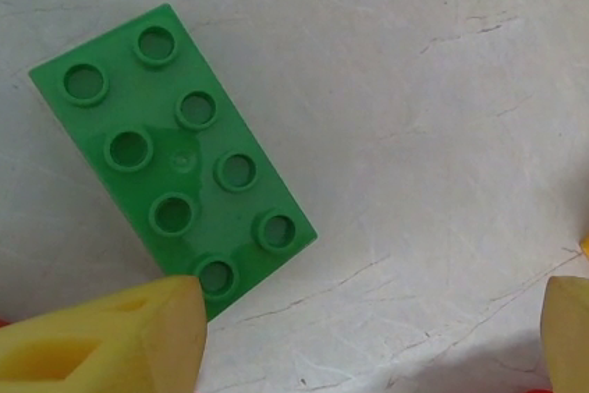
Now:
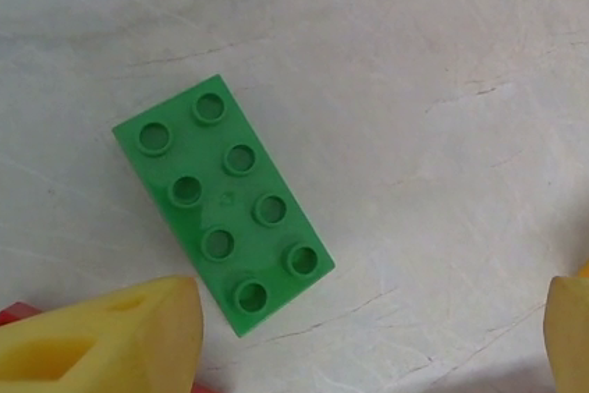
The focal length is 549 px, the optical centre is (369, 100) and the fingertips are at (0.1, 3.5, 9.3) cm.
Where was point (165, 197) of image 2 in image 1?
[101, 157]
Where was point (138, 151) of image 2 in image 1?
[64, 100]
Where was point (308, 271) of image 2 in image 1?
[284, 243]
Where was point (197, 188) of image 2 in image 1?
[143, 146]
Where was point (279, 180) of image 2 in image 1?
[246, 135]
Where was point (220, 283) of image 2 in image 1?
[175, 261]
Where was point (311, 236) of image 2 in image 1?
[287, 202]
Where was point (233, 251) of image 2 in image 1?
[190, 222]
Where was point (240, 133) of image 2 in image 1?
[196, 77]
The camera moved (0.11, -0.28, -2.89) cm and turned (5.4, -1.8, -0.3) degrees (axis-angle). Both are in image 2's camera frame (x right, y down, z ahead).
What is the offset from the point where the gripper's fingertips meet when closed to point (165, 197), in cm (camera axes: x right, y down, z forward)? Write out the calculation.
Match in image 1: (101, 157)
Lens distortion: small
With the camera's turn undone = (101, 157) rotated by (-5.4, 1.8, 0.3) degrees = (118, 207)
Parallax in x = 118 − 165 = -47 px
Pixels from centre = 118 − 369 = -251 px
Depth = (focal length × move right − pixels from centre × move ahead) ÷ parallax = (549 × 0.11 − (-251) × (-2.89)) ÷ (-47) = (60.39 − 725.39) ÷ (-47) = -665 ÷ (-47) = 14.1 cm
Right of the camera = (x − centre x) × depth ÷ focal length = (165 − 369) × 14.1 ÷ 549 = -5.2 cm
Down from the camera = (y − centre y) × depth ÷ focal length = (197 − 100) × 14.1 ÷ 549 = 2.5 cm
From the fingertips = (right, down, depth) − fingertips = (-5.2, 2.5, 14.1) − (0.1, 3.5, 9.3) = (-5.3, -1.0, 4.8) cm
Is that point where the fingertips would close? no
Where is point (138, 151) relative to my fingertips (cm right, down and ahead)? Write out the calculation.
Match in image 1: (64, 100)
Lens distortion: small
With the camera's turn undone = (64, 100) rotated by (-5.4, 1.8, 0.3) degrees = (85, 150)
Parallax in x = 85 − 138 = -53 px
Pixels from centre = 85 − 369 = -284 px
Depth = (focal length × move right − pixels from centre × move ahead) ÷ parallax = (549 × 0.11 − (-284) × (-2.89)) ÷ (-53) = (60.39 − 820.76) ÷ (-53) = -760.37 ÷ (-53) = 14.3 cm
Right of the camera = (x − centre x) × depth ÷ focal length = (138 − 369) × 14.3 ÷ 549 = -6.0 cm
Down from the camera = (y − centre y) × depth ÷ focal length = (151 − 100) × 14.3 ÷ 549 = 1.3 cm
From the fingertips = (right, down, depth) − fingertips = (-6.0, 1.3, 14.3) − (0.1, 3.5, 9.3) = (-6.1, -2.2, 5.0) cm
Is that point where the fingertips would close? no
